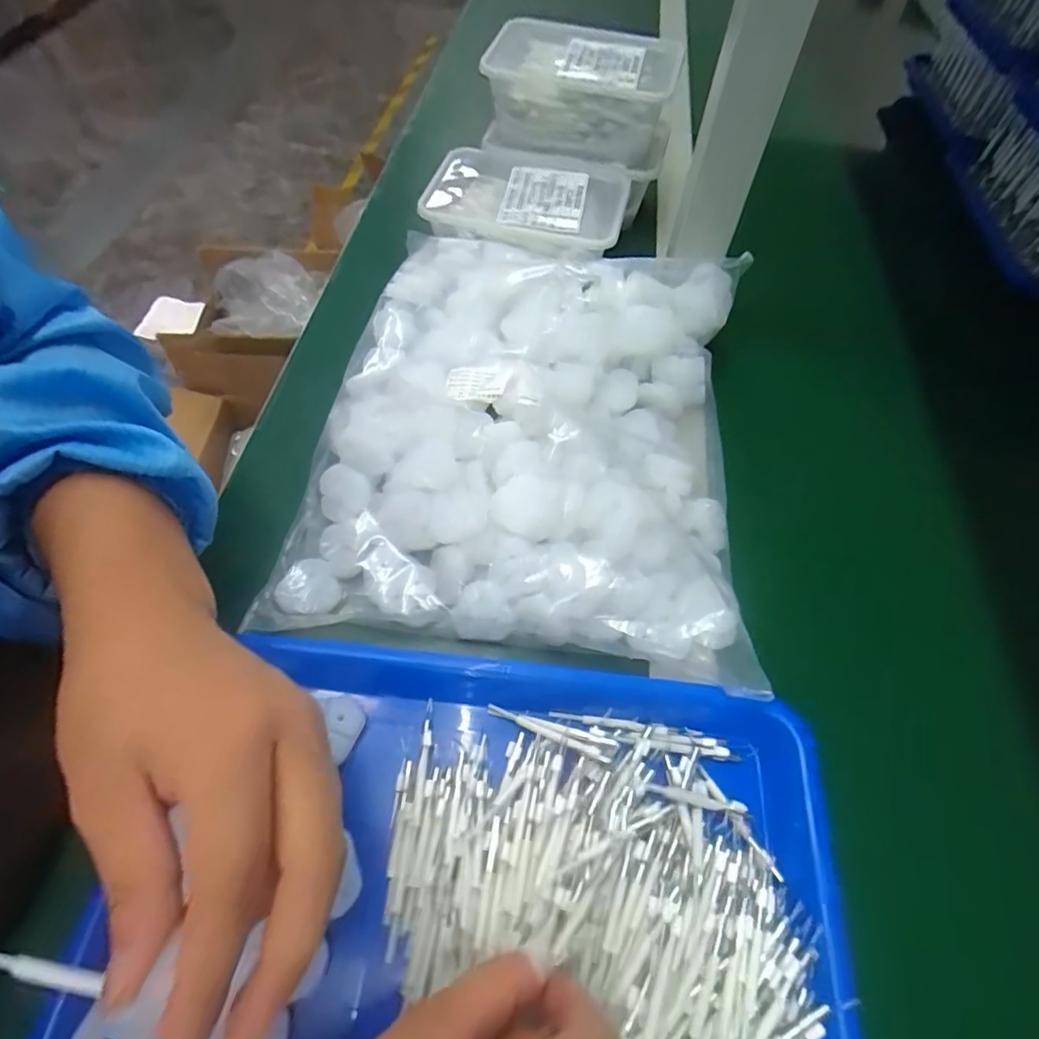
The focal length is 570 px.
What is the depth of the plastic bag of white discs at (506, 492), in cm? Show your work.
Endpoints: (242, 628), (746, 628)
Physical size ~ 35.0 cm
Size in the image = 746 - 242 = 504 px
Distance from the camera = focal length * physical size / size in the image = 570 * 35.0 / 504 = 39.6 cm
